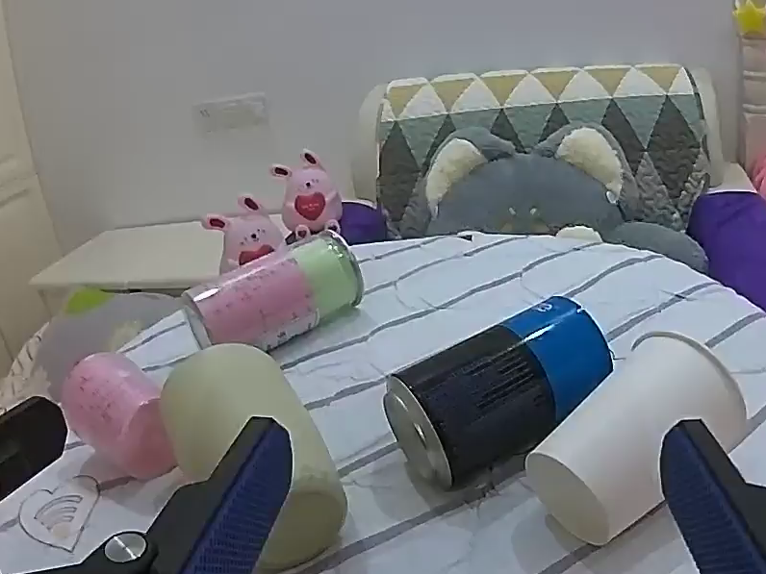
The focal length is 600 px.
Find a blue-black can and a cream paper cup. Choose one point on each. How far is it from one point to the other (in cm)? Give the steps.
Blue-black can: pixel (481, 403), depth ≈ 28.2 cm
Cream paper cup: pixel (593, 472), depth ≈ 22.4 cm
Gap across the image ≈ 4.7 cm
Depth gap = 28.2 - 22.4 = 5.8 cm
Total distance = √(gap across the image² + depth gap²) = √(4.7² + 5.8²) = 7.5 cm
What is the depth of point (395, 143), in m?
1.192
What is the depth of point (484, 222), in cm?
102.4
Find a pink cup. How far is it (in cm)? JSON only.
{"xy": [107, 394], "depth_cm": 29.8}
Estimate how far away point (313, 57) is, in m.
1.336
